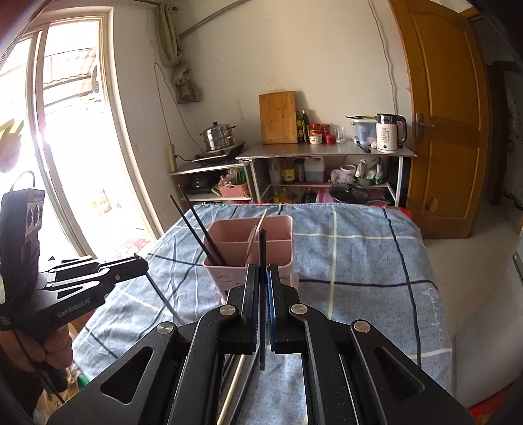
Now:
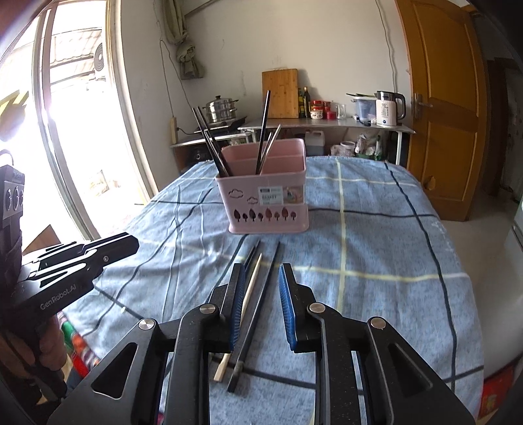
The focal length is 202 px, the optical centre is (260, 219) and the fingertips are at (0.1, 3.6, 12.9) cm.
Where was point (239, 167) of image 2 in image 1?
[227, 250]
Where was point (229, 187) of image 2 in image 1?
[217, 274]
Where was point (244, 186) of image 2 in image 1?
[232, 274]
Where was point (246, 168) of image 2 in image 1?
[234, 251]
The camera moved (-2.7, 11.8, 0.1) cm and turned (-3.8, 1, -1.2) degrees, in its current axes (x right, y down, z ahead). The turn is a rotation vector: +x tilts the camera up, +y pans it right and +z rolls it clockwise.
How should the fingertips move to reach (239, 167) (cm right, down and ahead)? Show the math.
In image 1: (227, 250)
Lens distortion: small
Corrected for the turn = (227, 250) rotated by (3.8, -1, 1.2) degrees = (223, 236)
Disparity in y = 236 - 167 = 69 px
Pixels from centre = 236 - 219 = 17 px
Depth = (focal length * move down - pixels from centre * move ahead) / disparity = (202 * 11.8 - 17 * 0.1) / 69 = (2383.6 - 1.7) / 69 = 2381.9 / 69 = 34.5 cm
Right of the camera ≈ -3.7 cm
Down from the camera ≈ -9.2 cm
Offset = (right, down, depth) - fingertips = (-3.7, -9.2, 34.5) - (0.1, 3.6, 12.9) = (-3.8, -12.8, 21.6) cm
Between the fingers? no
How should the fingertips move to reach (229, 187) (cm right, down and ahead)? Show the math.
In image 1: (217, 274)
Lens distortion: small
Corrected for the turn = (217, 274) rotated by (3.8, -1, 1.2) degrees = (213, 259)
Disparity in y = 259 - 187 = 72 px
Pixels from centre = 259 - 219 = 40 px
Depth = (focal length * move down - pixels from centre * move ahead) / disparity = (202 * 11.8 - 40 * 0.1) / 72 = (2383.6 - 4) / 72 = 2379.6 / 72 = 33.0 cm
Right of the camera ≈ -5.1 cm
Down from the camera ≈ -5.4 cm
Offset = (right, down, depth) - fingertips = (-5.1, -5.4, 33.0) - (0.1, 3.6, 12.9) = (-5.2, -9.0, 20.1) cm
Between the fingers? no
